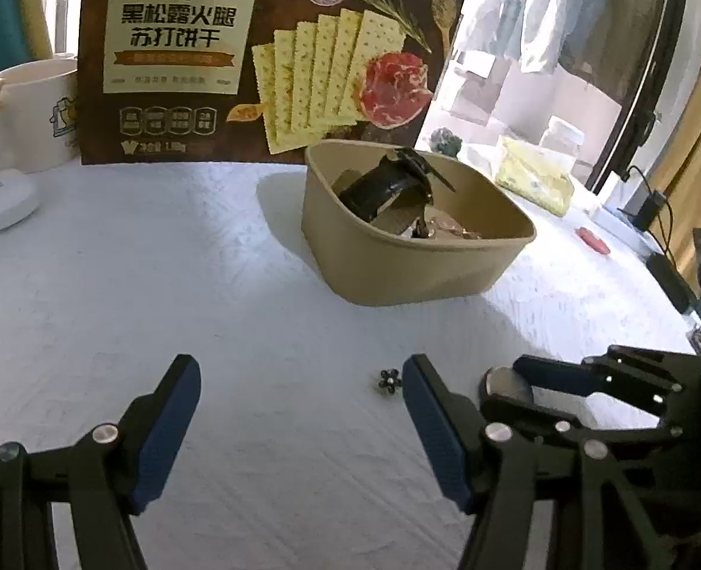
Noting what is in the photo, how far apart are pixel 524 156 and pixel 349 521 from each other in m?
0.48

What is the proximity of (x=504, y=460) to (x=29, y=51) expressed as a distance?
524 mm

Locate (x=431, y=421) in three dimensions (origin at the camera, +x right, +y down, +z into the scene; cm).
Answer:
(2.3, 3.8, 9.3)

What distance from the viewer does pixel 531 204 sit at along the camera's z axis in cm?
44.6

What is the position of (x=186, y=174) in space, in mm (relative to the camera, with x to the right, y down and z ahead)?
(-131, -89, 261)

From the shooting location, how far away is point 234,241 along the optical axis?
222 mm

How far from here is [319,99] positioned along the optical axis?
285 millimetres

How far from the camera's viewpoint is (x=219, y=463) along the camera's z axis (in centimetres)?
12.5

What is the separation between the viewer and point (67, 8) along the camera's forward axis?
99.7cm

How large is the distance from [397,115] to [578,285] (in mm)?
256

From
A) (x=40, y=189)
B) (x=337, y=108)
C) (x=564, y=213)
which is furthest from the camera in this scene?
(x=564, y=213)

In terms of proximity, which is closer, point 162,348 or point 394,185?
point 162,348

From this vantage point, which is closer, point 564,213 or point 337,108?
point 337,108

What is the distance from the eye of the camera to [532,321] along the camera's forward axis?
0.26 meters

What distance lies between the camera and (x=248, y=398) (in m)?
0.15

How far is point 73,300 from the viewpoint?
14.8 cm

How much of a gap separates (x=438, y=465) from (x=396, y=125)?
32.6 centimetres

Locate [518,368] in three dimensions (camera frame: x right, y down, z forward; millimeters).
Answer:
(105, 52, 204)

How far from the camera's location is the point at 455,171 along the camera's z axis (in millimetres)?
302

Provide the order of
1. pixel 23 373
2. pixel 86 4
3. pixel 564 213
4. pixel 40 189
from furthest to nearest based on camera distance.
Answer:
pixel 564 213 > pixel 40 189 > pixel 86 4 > pixel 23 373

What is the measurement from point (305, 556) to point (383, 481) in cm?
4.8

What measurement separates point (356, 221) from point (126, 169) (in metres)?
0.20

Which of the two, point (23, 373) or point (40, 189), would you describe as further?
point (40, 189)
